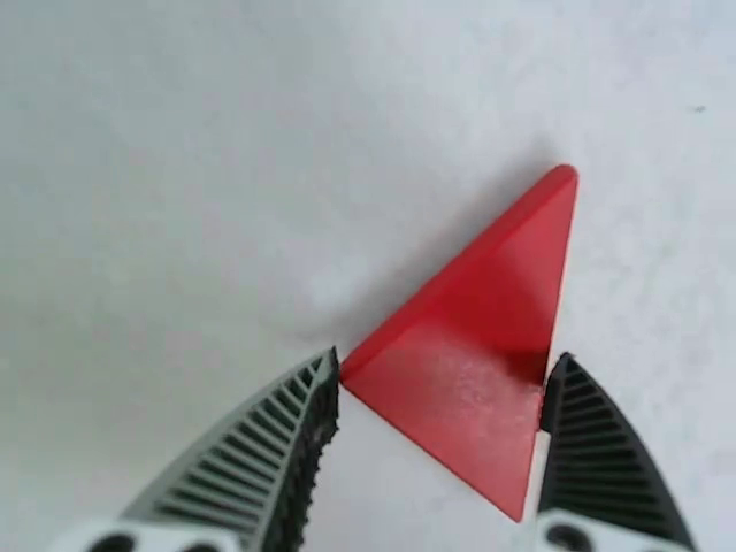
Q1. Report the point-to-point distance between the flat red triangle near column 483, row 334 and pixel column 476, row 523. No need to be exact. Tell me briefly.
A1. Just about 3 in.

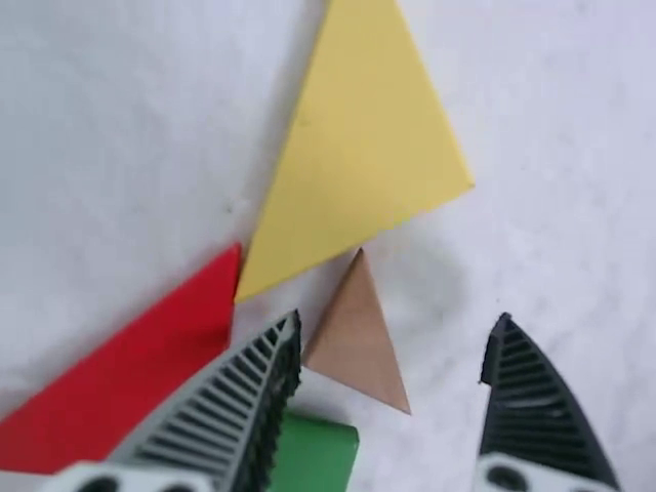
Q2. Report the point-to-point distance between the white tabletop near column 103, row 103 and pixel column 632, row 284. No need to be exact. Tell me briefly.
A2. Just about 6 in.

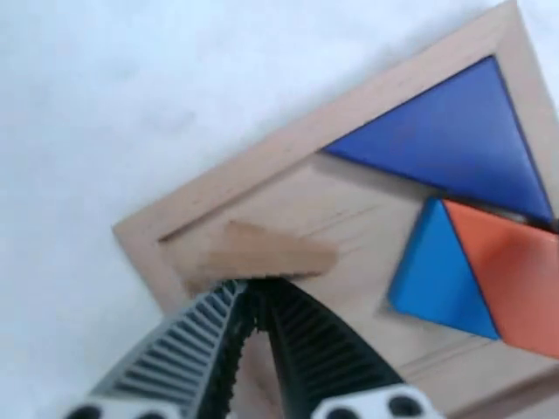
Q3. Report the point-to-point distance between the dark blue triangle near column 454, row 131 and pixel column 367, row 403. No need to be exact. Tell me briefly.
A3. Just about 3 in.

